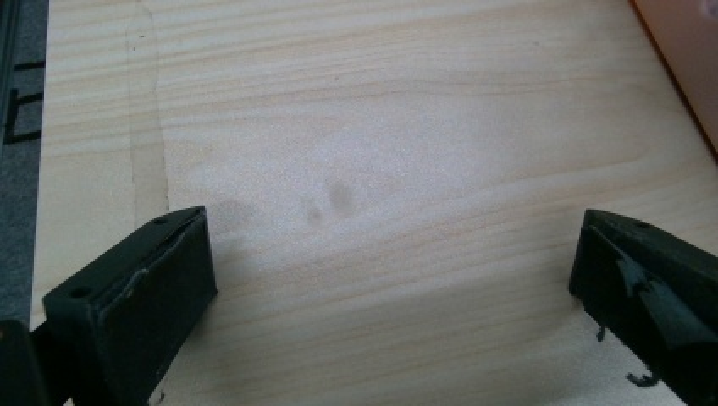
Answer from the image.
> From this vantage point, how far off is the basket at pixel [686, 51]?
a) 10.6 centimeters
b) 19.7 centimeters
a
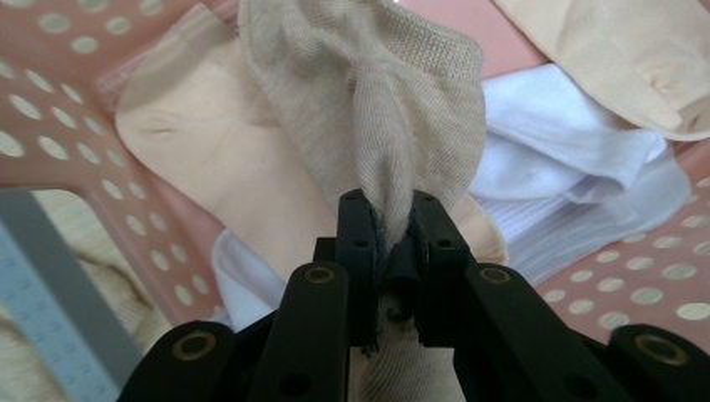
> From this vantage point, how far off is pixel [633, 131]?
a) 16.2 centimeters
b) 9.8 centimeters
a
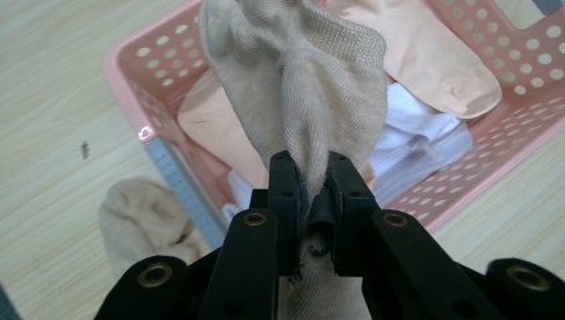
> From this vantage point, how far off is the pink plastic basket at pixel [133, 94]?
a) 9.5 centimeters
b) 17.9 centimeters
b
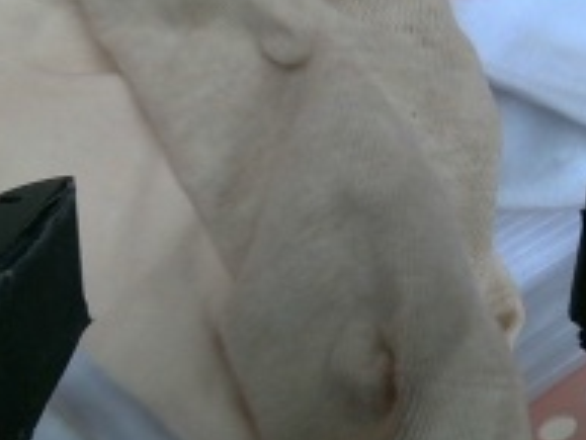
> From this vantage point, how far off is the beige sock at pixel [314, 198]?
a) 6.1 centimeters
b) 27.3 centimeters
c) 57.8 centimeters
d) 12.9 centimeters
d
